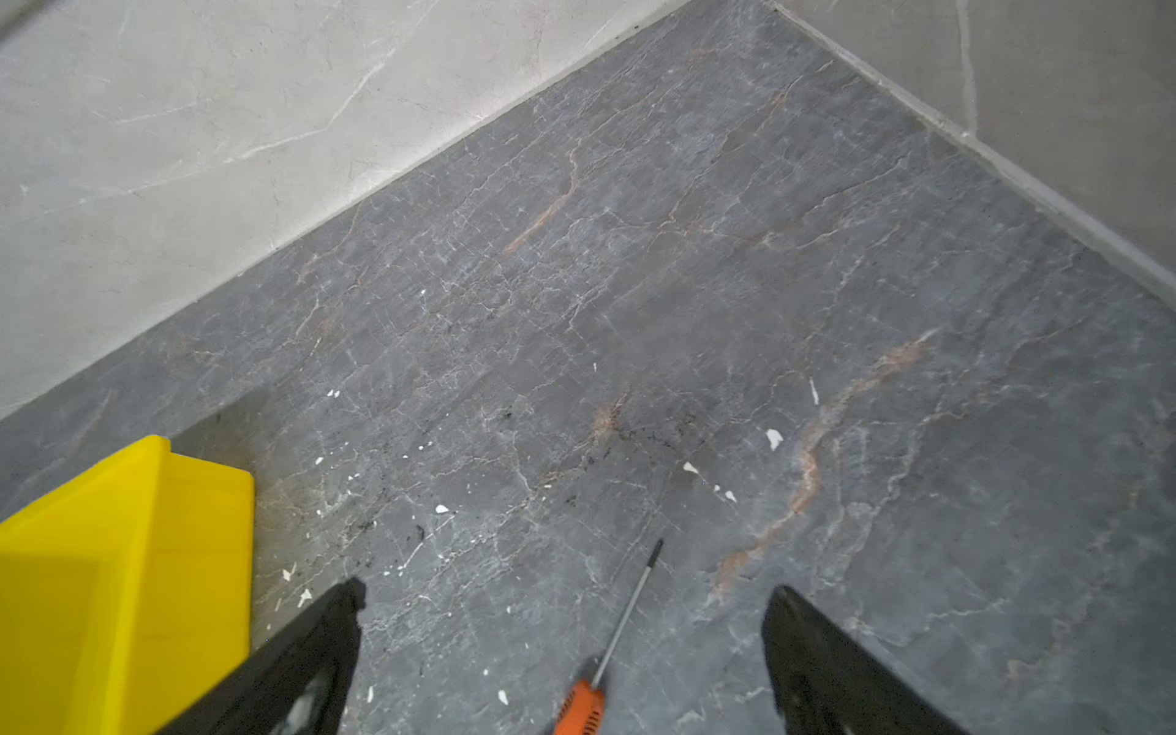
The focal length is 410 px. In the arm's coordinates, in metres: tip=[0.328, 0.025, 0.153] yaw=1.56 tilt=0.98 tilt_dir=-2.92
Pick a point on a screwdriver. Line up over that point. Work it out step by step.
Screwdriver: pixel (582, 710)
Spot straight below the gripper: (648, 595)
Gap right in the image ~ -0.033 m
Gap up in the image ~ -0.044 m
Image right, in the arm's axes = (cos(yaw), sin(yaw)) = (cos(1.56), sin(1.56)) = (0.011, 1.000)
Image up, in the arm's axes = (-sin(yaw), cos(yaw)) = (-1.000, 0.011)
Move = gap right * image right + gap up * image up = -0.033 * (0.011, 1.000) + (-0.044) * (-1.000, 0.011) = (0.044, -0.033) m
New position = tip + move = (0.328, 0.025) + (0.044, -0.033) = (0.372, -0.008) m
Distance to move = sqrt(0.044**2 + (-0.033)**2) = 0.055 m
Lined up already (within 0.02 m)? 0.055 >= 0.02, so no
